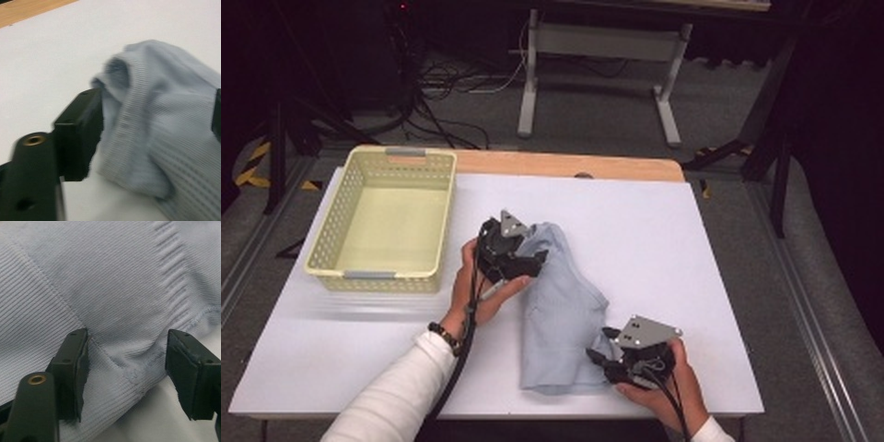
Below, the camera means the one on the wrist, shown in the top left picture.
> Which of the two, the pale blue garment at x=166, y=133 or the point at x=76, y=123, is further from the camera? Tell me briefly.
Farther: the pale blue garment at x=166, y=133
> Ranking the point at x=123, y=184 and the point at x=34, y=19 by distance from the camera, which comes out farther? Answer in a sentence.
The point at x=34, y=19 lies farther out.
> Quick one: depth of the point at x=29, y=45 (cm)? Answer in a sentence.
Its depth is about 24.8 cm.
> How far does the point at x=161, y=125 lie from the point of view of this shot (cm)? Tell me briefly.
Close to 13.2 cm.
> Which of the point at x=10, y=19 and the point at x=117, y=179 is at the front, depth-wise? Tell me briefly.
the point at x=117, y=179
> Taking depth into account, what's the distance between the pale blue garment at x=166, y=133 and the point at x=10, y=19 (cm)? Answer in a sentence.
I get 29.7 cm.
